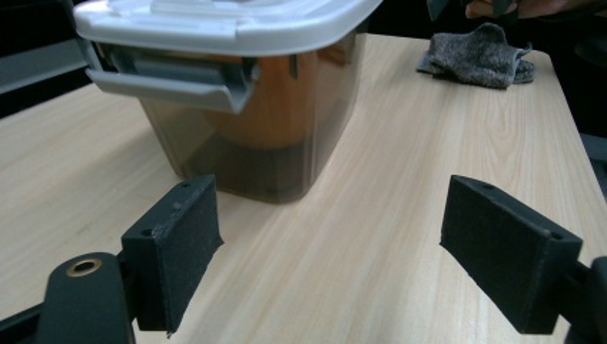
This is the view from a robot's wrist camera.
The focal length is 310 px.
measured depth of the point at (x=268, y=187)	0.231 meters
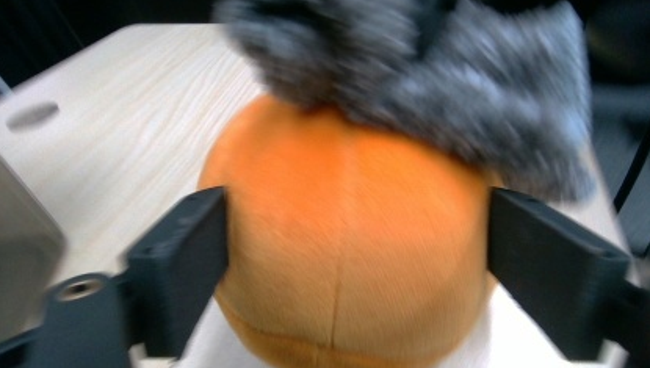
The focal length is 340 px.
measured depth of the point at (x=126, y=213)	0.243 meters
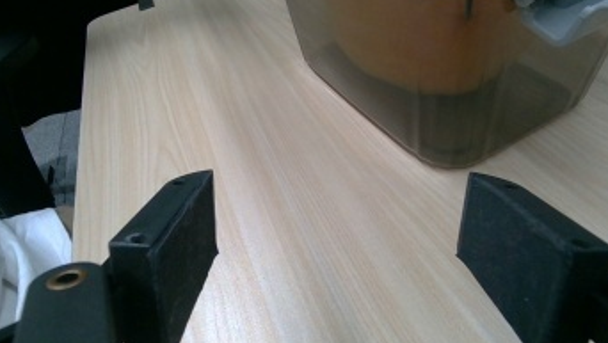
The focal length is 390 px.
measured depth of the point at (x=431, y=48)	0.176 meters
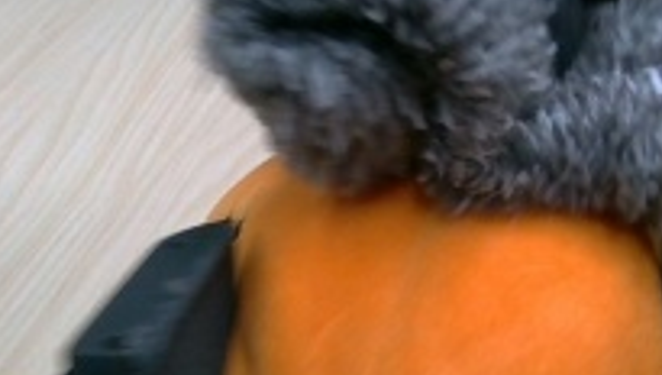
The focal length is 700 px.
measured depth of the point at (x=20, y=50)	0.441 meters
